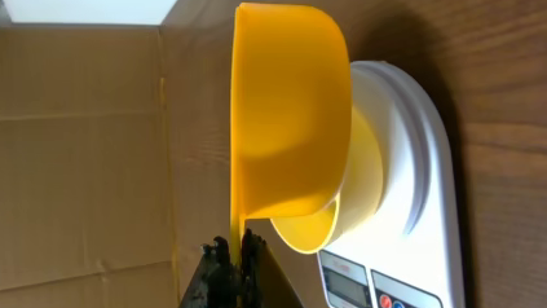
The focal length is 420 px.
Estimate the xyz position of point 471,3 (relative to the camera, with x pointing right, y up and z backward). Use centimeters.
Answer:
(12.1, 9.3, -26.7)

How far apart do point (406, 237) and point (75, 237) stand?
879 mm

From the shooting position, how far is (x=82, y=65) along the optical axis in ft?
3.169

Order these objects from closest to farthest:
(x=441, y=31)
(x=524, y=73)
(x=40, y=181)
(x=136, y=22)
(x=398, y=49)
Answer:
(x=524, y=73) < (x=441, y=31) < (x=398, y=49) < (x=40, y=181) < (x=136, y=22)

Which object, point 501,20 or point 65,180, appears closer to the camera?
point 501,20

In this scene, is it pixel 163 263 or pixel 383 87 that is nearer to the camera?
pixel 383 87

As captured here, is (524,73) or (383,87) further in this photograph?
(383,87)

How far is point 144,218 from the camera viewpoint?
3.402 feet

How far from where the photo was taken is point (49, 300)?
0.944m

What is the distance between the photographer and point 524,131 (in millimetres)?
249

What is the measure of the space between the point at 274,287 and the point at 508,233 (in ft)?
0.773

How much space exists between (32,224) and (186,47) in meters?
0.546

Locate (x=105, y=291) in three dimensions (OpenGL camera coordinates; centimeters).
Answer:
(-40.9, -33.4, -100.1)

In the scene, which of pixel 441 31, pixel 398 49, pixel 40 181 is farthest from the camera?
pixel 40 181

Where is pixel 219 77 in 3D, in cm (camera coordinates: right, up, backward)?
(-9.0, 12.6, -67.5)

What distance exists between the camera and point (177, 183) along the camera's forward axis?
991 millimetres

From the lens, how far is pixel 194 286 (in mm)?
74

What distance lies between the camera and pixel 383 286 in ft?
1.105

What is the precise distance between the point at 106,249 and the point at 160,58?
49.3 centimetres

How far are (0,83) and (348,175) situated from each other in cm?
92.8

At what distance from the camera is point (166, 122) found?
1.052 meters

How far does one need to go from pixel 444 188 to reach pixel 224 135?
1.461 ft

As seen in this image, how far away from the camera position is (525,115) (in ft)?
0.810
